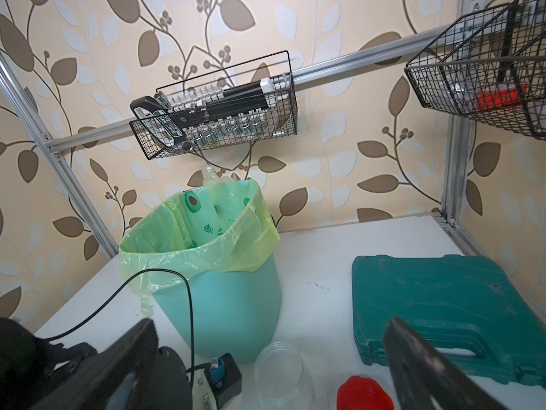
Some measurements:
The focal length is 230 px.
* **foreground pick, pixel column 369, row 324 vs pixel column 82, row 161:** pixel column 369, row 324
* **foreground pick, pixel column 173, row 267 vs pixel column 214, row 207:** pixel column 173, row 267
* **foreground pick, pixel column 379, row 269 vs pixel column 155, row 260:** pixel column 155, row 260
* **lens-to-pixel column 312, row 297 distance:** 515mm
